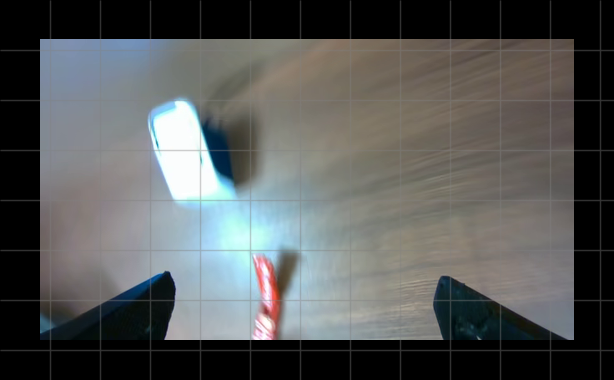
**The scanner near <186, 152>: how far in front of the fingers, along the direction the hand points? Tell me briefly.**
Approx. 28.2 centimeters.

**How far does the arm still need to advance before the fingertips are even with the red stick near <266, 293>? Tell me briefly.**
20.2 centimeters along the approach axis.

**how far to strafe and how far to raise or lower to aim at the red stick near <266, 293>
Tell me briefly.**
5.3 centimeters left and 21.0 centimeters down, then it's aligned.

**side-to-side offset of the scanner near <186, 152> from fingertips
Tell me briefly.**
16.3 centimeters left to line up with the scanner near <186, 152>.

